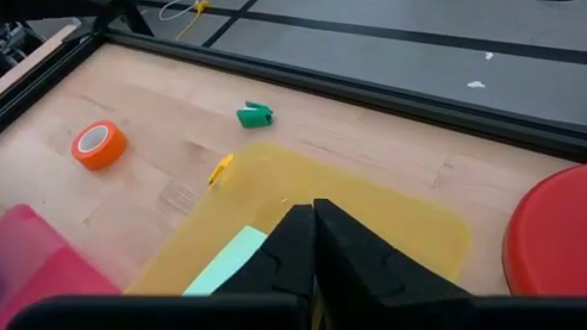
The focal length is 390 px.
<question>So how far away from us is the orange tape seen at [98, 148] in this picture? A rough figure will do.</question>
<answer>That's 46 centimeters.</answer>
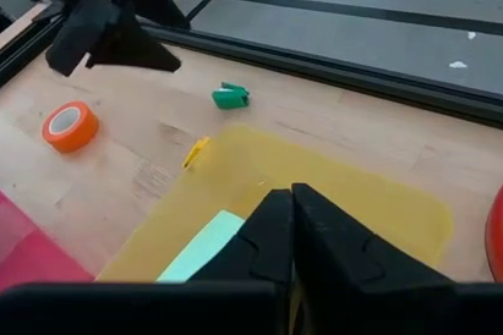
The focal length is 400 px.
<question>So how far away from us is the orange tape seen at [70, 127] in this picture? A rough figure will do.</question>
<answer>That's 46 centimeters.</answer>
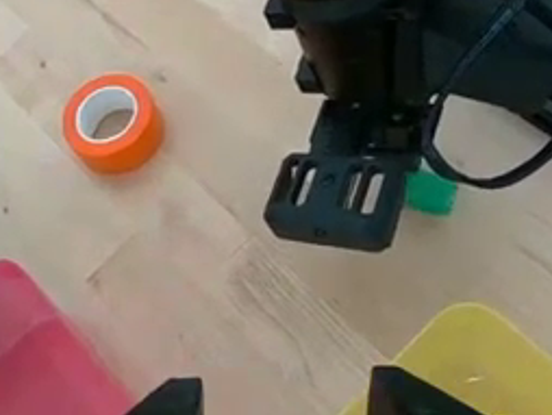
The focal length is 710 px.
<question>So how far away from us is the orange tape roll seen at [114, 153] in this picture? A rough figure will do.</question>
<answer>That's 44 centimeters.</answer>
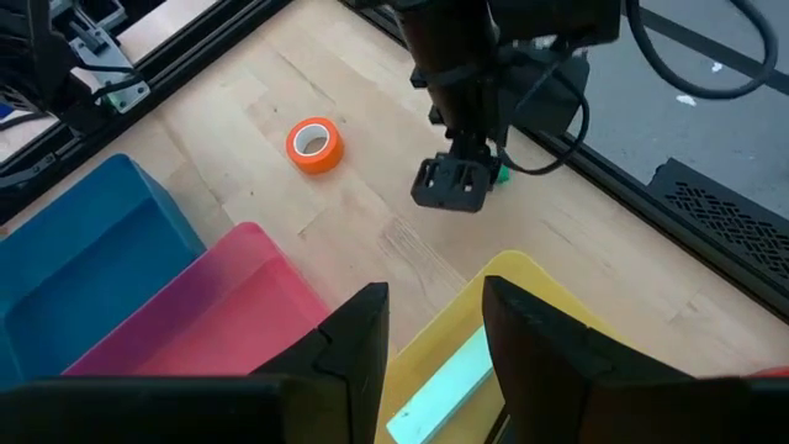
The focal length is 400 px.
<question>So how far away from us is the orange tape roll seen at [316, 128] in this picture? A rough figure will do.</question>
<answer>That's 46 centimeters.</answer>
